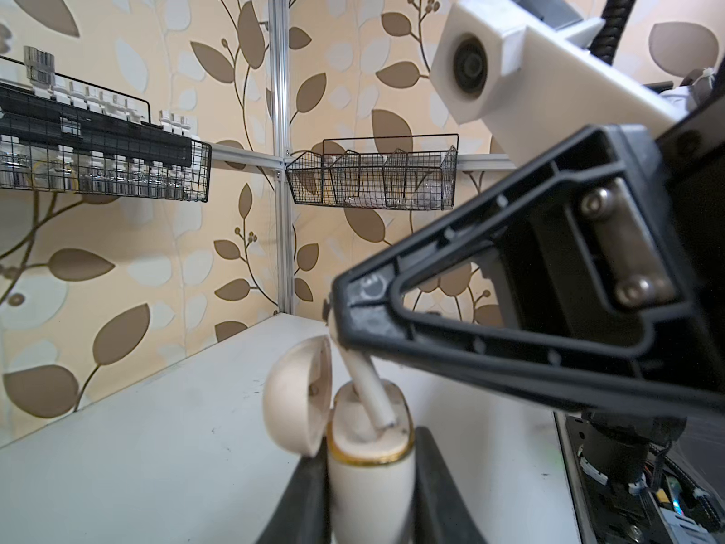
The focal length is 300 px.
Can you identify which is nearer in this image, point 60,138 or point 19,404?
point 60,138

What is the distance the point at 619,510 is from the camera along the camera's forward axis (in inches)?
12.84

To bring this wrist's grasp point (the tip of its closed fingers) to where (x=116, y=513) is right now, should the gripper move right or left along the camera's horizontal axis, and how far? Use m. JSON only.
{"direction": "left", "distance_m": 0.269}

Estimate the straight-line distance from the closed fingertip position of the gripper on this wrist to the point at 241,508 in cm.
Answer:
34.3

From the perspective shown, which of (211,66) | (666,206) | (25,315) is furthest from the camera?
(211,66)

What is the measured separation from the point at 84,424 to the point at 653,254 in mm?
666

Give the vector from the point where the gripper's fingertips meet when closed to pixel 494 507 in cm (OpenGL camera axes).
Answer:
(14.8, -20.2, -24.7)

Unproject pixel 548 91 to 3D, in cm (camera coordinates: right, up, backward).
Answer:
(7.4, 6.8, -11.9)

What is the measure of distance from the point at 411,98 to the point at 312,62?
29.6cm

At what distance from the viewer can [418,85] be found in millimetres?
693

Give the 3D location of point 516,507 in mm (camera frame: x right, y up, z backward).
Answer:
(177, -253, -342)

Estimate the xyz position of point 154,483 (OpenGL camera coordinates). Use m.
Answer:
(-0.250, -0.238, -0.374)

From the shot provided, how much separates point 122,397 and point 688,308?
2.275ft

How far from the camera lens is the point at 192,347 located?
69.5 cm

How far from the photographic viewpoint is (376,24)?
2.342 feet

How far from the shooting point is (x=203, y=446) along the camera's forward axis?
42.5 cm

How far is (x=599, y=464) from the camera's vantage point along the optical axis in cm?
36.6

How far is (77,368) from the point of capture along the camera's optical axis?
20.18 inches

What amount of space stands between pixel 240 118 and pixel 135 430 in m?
0.643

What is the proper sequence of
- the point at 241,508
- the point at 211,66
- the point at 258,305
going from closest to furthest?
the point at 241,508 → the point at 211,66 → the point at 258,305

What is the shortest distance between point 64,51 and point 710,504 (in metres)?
1.019

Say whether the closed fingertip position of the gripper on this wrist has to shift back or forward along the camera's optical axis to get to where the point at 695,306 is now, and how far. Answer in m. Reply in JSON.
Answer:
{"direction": "back", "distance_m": 0.023}

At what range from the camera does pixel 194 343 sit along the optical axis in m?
0.697

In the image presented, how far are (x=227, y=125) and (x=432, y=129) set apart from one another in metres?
0.477

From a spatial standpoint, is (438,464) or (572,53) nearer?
(438,464)

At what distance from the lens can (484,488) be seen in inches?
14.37
